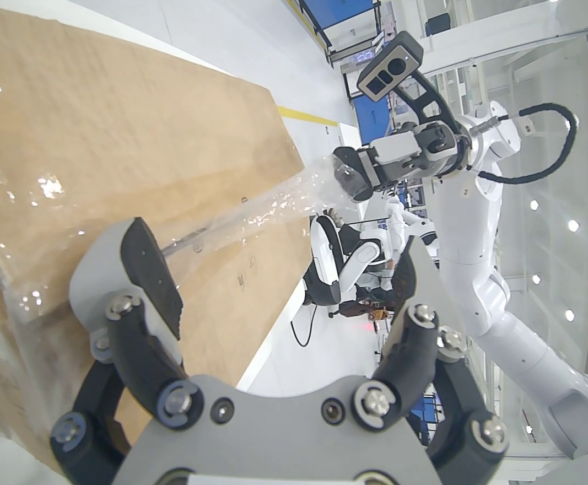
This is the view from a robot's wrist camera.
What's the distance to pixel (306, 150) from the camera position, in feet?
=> Along the camera's viewing axis, pixel (306, 150) is 10 ft out.
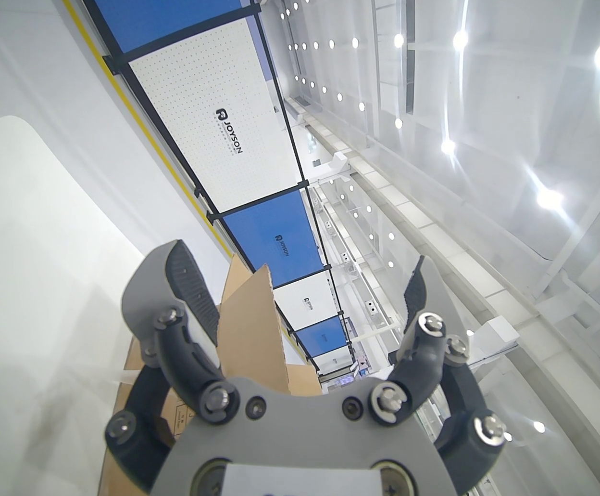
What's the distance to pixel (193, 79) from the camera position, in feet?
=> Along the camera's viewing axis, pixel (193, 79) is 6 ft out.
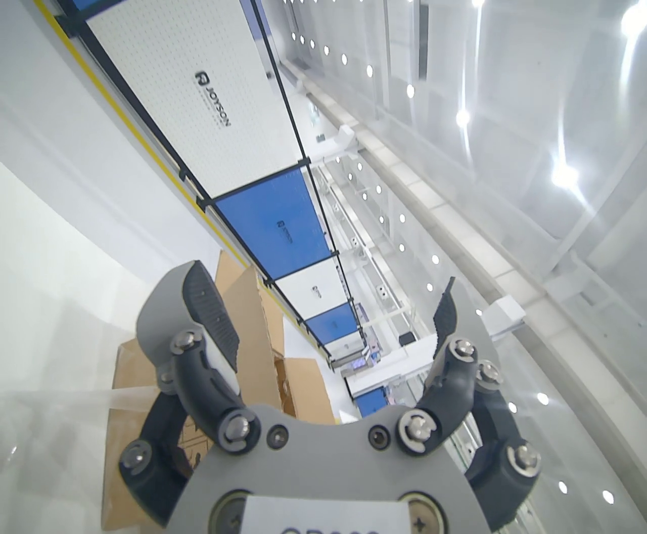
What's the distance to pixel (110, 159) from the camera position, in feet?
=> Along the camera's viewing axis, pixel (110, 159) is 4 ft out.
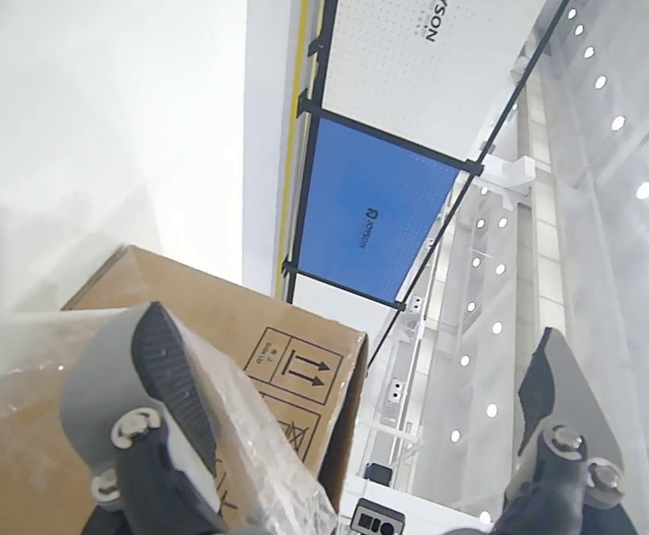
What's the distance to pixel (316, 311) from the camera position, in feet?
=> Along the camera's viewing axis, pixel (316, 311) is 12 ft out.
